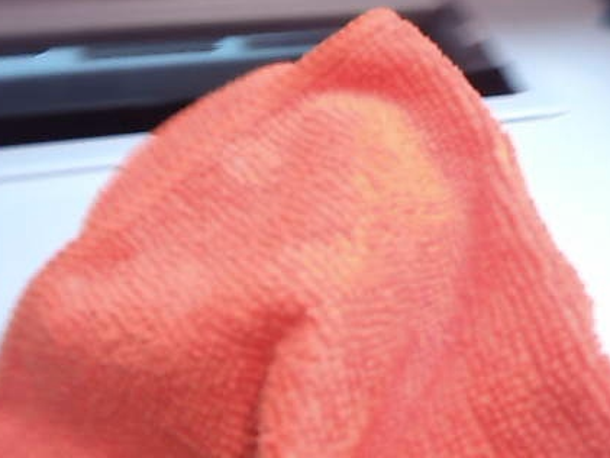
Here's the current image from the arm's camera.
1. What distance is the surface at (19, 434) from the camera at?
about 12.5 centimetres
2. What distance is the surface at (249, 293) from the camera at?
about 10.6 centimetres
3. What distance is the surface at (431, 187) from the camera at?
about 11.9 centimetres
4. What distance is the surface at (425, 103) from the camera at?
about 12.5 centimetres
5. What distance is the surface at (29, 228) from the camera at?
about 19.8 centimetres
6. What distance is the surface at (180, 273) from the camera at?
about 11.2 centimetres
